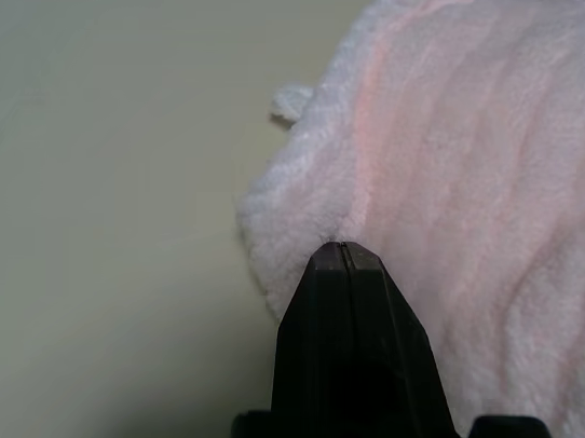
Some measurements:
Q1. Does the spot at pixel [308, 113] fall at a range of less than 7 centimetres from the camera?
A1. no

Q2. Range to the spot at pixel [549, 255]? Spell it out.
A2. ten centimetres

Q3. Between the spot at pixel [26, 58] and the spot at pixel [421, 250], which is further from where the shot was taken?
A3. the spot at pixel [26, 58]

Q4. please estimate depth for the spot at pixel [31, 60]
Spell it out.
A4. twenty-two centimetres

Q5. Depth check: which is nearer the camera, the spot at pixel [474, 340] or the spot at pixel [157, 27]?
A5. the spot at pixel [474, 340]

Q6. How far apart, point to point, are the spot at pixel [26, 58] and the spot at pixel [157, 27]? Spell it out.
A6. seven centimetres

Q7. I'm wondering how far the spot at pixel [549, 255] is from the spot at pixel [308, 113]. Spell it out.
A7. eight centimetres

